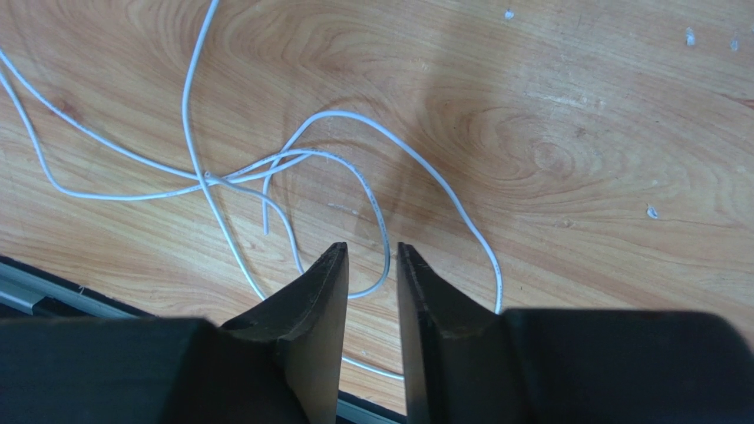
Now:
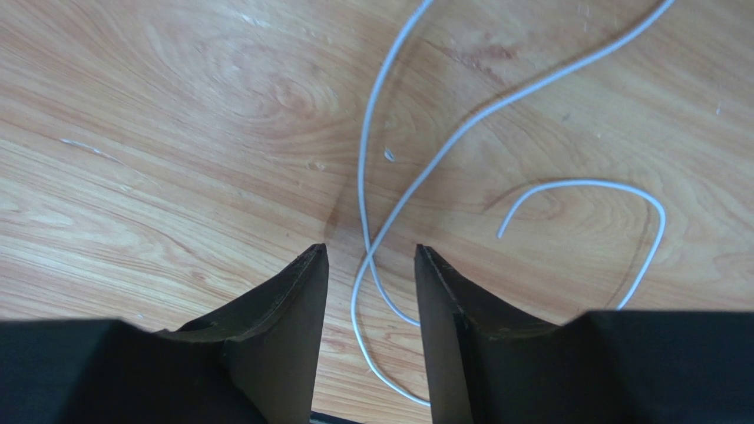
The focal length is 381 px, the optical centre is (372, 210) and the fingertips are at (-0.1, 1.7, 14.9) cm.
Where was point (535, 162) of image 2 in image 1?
out of view
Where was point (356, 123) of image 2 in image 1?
[618, 182]
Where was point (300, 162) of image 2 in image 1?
[548, 221]
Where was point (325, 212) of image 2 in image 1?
[566, 268]
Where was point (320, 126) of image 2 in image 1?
[576, 186]
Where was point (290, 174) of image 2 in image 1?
[535, 231]
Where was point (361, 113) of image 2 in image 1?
[626, 172]
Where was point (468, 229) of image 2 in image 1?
[743, 291]
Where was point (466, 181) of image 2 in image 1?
[749, 239]
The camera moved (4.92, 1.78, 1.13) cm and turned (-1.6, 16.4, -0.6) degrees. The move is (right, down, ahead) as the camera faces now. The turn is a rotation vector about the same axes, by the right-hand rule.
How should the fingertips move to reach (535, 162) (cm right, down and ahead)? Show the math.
In image 1: out of view, so can't triangulate
Depth ~ 14.0 cm
Right of the camera = (x - centre x) * depth / focal length = (535 - 372) * 14.0 / 381 = 6.0 cm
Down from the camera = (y - centre y) * depth / focal length = (162 - 210) * 14.0 / 381 = -1.8 cm
Offset = (right, down, depth) - fingertips = (6.0, -1.8, 14.0) - (-0.1, 1.7, 14.9) = (6.1, -3.5, -0.9) cm
Between the fingers? no
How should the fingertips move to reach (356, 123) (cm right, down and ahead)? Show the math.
In image 1: (618, 182)
Lens distortion: small
Corrected for the turn = (618, 182) rotated by (1.6, -16.4, 0.6) degrees = (485, 177)
Parallax in x = 485 - 356 = 129 px
Pixels from centre = 485 - 372 = 113 px
Depth = (focal length * move right - pixels from centre * move ahead) / parallax = (381 * 4.92 - 113 * 1.13) / 129 = (1874.52 - 127.69) / 129 = 1746.83 / 129 = 13.5 cm
Right of the camera = (x - centre x) * depth / focal length = (356 - 372) * 13.5 / 381 = -0.6 cm
Down from the camera = (y - centre y) * depth / focal length = (123 - 210) * 13.5 / 381 = -3.1 cm
Offset = (right, down, depth) - fingertips = (-0.6, -3.1, 13.5) - (-0.1, 1.7, 14.9) = (-0.5, -4.8, -1.4) cm
Between the fingers? no
